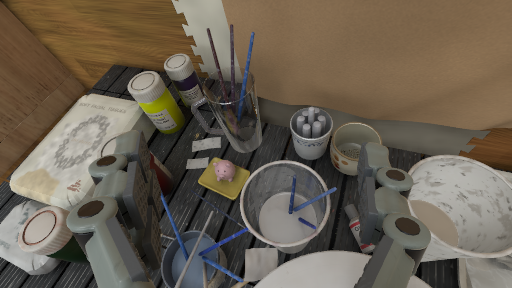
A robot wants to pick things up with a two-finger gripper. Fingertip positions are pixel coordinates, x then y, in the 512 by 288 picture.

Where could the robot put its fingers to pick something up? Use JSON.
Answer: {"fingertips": [[132, 105], [170, 83]]}

